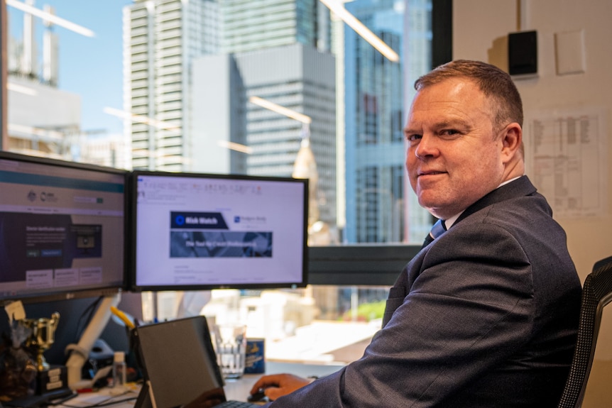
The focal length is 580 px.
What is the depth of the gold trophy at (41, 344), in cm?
155.1
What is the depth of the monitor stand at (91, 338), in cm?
174.0
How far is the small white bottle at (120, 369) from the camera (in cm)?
167.4
